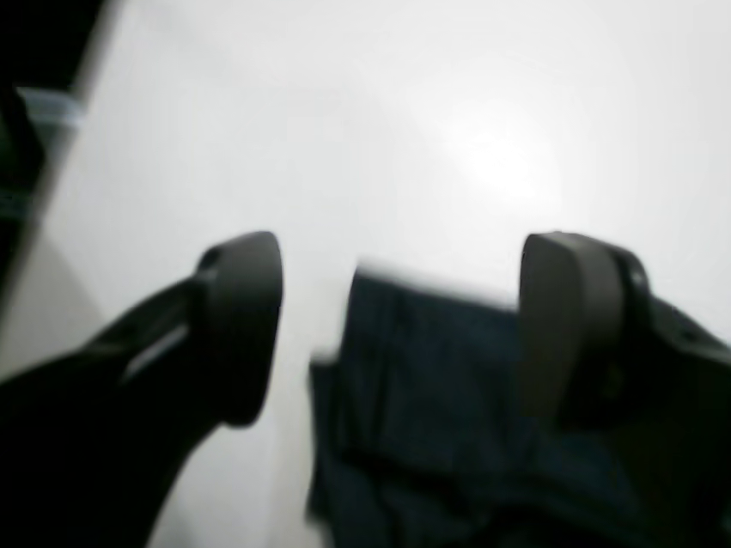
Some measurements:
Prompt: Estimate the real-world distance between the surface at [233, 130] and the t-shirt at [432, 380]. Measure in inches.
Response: 7.8 in

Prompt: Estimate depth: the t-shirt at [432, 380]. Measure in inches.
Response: 9.3 in

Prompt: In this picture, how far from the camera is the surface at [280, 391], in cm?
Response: 24.7 cm

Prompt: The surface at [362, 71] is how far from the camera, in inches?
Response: 12.2 in

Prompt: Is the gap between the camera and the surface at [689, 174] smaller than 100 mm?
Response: nope

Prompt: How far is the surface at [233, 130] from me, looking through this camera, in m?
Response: 0.304 m

